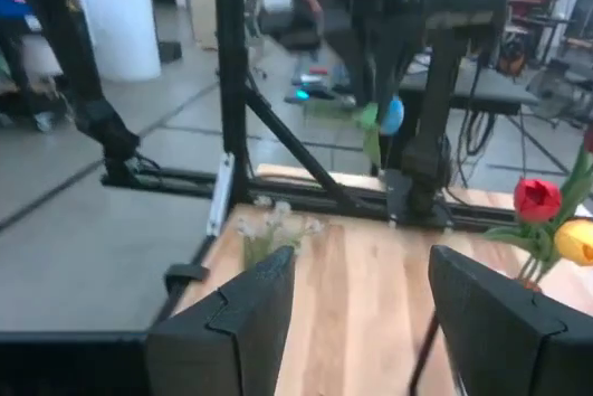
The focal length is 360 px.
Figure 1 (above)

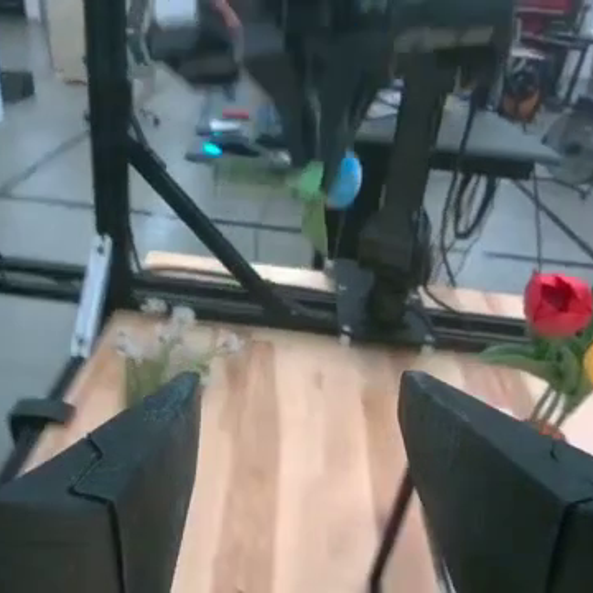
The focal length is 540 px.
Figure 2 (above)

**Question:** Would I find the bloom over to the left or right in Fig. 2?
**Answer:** right

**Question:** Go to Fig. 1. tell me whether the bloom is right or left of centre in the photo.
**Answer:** right

